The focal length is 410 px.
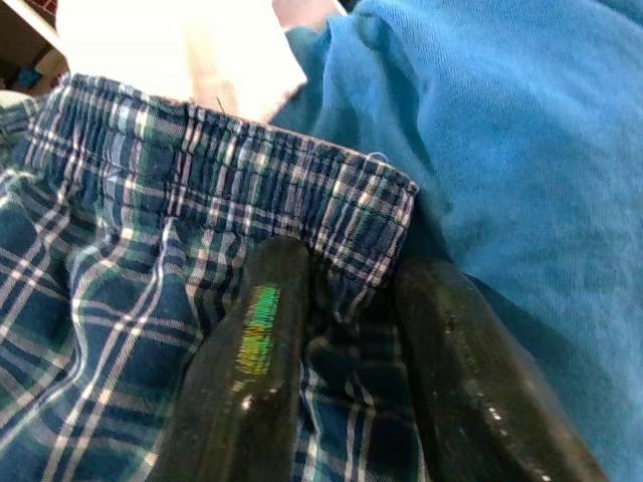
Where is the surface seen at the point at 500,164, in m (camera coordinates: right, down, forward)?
(0.039, -0.017, 0.091)

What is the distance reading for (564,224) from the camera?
3.35 inches

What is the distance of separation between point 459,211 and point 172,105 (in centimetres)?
7.7

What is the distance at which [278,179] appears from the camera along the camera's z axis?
0.335 ft

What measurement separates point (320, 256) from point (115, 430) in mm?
57

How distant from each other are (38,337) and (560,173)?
0.416 feet

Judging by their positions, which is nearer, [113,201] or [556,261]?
[556,261]

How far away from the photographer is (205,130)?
0.105m

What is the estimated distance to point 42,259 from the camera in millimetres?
109

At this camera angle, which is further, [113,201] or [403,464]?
[113,201]

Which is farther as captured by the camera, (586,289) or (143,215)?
(143,215)

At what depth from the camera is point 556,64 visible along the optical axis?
0.320ft

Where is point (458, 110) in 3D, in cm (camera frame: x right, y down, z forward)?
(3.2, -3.1, 9.7)

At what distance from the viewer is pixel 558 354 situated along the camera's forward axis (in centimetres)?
8.3

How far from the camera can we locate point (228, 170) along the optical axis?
10.4 cm

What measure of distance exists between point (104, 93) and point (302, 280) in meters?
0.077

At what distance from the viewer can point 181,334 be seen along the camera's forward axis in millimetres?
92

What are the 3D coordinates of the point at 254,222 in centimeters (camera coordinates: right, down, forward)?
(-1.8, -0.5, 10.3)

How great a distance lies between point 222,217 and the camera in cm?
10.3

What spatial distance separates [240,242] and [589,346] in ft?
0.264

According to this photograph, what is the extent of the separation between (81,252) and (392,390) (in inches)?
3.38
